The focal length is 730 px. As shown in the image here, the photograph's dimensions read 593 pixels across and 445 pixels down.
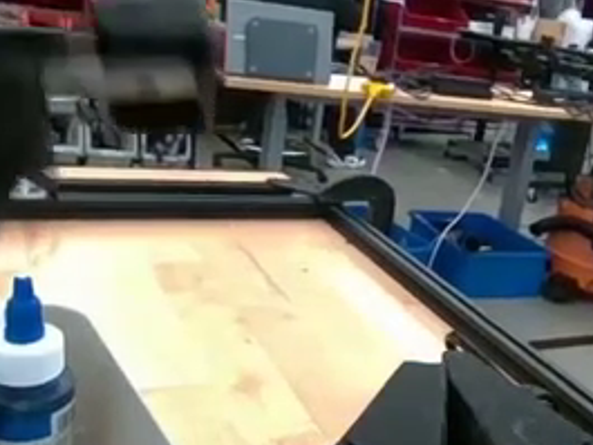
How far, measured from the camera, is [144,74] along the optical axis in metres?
0.207

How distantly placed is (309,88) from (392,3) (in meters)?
2.524

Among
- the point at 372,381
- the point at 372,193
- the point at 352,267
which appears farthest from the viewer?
the point at 372,193

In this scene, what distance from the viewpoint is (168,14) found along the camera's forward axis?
20.2 centimetres

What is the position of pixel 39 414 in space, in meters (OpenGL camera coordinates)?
(-0.096, -0.073, -0.281)

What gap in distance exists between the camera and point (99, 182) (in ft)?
2.466

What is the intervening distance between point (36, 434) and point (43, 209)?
0.435 m

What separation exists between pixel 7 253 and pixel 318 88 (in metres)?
1.827

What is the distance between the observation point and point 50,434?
0.286 meters

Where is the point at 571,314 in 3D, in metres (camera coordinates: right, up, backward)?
(1.076, -0.358, -2.724)

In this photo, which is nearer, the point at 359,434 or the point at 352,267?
the point at 359,434

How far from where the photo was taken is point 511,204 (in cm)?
318.0

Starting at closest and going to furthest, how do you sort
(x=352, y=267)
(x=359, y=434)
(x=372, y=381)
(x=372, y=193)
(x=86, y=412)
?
(x=359, y=434) < (x=86, y=412) < (x=372, y=381) < (x=352, y=267) < (x=372, y=193)

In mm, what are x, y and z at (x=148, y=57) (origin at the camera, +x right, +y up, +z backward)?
(-39, 44, -200)

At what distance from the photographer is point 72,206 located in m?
0.695

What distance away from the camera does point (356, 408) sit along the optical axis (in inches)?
17.41

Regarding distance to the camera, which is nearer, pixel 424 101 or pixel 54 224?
pixel 54 224

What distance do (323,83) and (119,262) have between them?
6.052 feet

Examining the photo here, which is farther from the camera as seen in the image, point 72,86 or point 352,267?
point 352,267

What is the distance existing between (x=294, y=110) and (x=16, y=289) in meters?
2.776

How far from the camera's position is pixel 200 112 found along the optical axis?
8.96 inches

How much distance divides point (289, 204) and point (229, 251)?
0.131 meters

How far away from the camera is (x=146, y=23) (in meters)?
0.200
